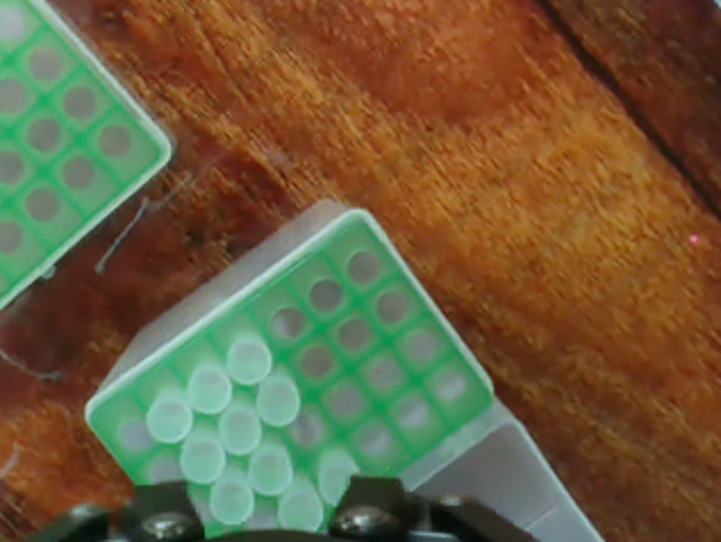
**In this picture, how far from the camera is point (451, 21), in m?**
roughly 0.490 metres

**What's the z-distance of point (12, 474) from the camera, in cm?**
roughly 50.0 centimetres

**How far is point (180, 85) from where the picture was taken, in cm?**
roughly 48.3 centimetres

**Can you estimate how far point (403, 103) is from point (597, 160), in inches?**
roughly 3.8 inches

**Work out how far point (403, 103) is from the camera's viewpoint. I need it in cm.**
roughly 49.3 centimetres

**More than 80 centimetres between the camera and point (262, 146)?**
no

